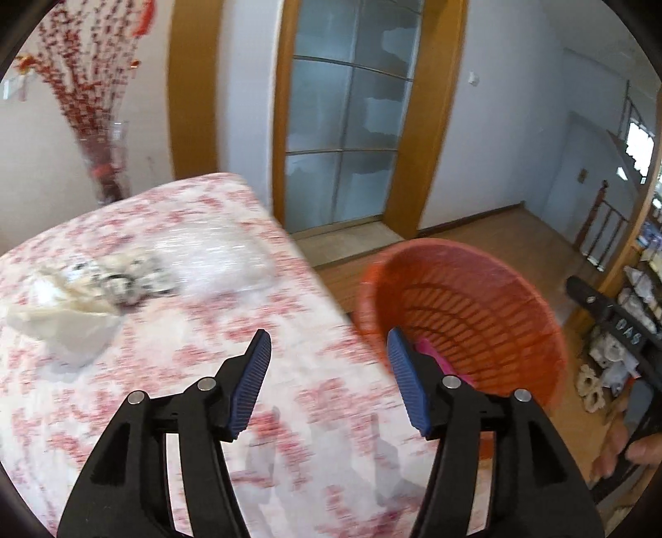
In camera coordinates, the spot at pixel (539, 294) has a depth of 10.9 in.
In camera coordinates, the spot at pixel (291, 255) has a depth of 10.7 in.
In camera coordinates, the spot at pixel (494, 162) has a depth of 70.9 in.
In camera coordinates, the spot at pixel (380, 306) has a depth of 11.5 in.
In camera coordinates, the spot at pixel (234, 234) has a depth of 9.2 in.
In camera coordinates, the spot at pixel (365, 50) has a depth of 38.9 in.
